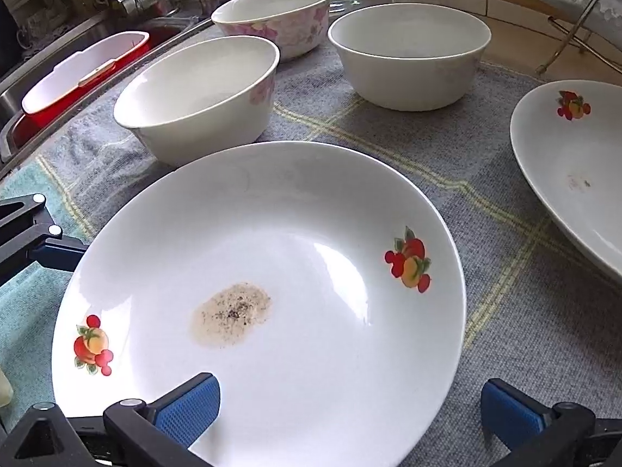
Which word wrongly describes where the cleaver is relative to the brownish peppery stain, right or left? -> left
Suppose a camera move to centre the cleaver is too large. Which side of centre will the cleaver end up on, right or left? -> left
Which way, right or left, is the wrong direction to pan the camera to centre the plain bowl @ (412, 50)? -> left
